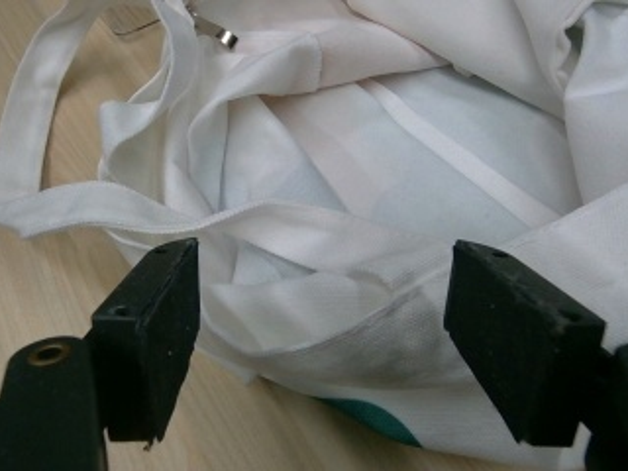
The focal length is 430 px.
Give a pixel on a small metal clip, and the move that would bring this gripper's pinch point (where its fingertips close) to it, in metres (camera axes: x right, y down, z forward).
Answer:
[228,38], offset (-0.050, -0.120, 0.129)

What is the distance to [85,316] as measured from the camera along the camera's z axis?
7.29 inches

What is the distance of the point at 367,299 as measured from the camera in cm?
12.3

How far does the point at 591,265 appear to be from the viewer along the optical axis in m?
0.12

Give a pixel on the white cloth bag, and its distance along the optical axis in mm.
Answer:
[377, 148], 232 mm

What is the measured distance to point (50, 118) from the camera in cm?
23.8

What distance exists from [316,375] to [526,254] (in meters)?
0.07

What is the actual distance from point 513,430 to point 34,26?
361mm

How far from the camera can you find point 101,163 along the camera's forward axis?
6.64 inches

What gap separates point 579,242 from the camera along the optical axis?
0.412 feet

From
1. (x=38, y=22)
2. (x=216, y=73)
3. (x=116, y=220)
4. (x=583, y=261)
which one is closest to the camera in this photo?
(x=583, y=261)

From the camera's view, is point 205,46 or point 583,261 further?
point 205,46

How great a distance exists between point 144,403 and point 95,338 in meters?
0.01

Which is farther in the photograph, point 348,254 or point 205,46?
point 205,46

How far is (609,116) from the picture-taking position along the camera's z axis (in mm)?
186

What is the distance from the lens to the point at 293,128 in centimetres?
23.7

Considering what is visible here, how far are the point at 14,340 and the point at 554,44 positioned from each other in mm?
276

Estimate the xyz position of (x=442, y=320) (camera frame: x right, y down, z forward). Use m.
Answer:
(0.034, 0.023, 0.116)

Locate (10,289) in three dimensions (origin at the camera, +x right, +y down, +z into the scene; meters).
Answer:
(-0.144, 0.026, 0.191)
